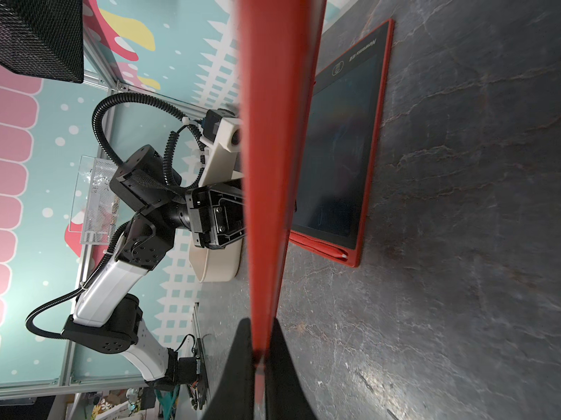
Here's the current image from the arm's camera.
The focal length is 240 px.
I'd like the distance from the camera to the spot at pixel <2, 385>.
I'd estimate 739 millimeters.

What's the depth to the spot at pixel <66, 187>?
That's 755 millimeters.

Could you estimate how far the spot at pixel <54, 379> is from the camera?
It's 800 millimeters away.

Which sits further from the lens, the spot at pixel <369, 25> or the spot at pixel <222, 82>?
The spot at pixel <222, 82>, by depth.

